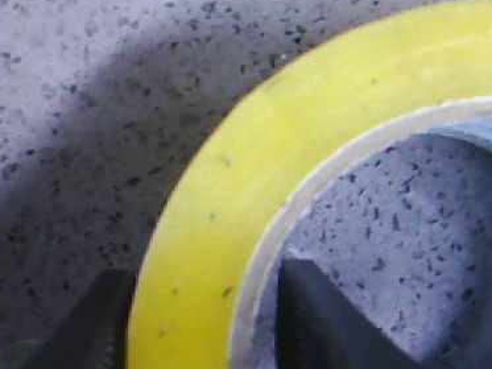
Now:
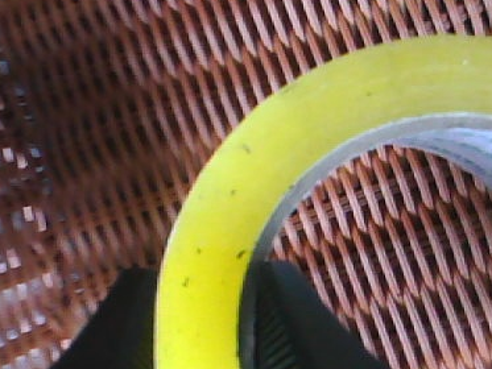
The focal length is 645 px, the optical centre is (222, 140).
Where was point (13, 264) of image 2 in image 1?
out of view
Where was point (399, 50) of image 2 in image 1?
moved
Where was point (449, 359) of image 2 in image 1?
out of view
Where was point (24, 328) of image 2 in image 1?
out of view
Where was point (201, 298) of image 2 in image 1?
moved
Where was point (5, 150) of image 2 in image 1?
out of view
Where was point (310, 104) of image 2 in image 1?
moved
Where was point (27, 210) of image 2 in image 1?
out of view
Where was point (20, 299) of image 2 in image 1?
out of view
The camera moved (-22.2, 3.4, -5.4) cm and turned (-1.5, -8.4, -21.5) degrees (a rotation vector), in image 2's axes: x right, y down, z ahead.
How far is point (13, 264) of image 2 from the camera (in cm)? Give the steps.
In image 1: out of view, so can't triangulate
Estimated depth ≈ 20.8 cm
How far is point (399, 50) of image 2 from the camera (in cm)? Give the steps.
In image 1: it moved, so can't triangulate
Estimated depth ≈ 10.9 cm
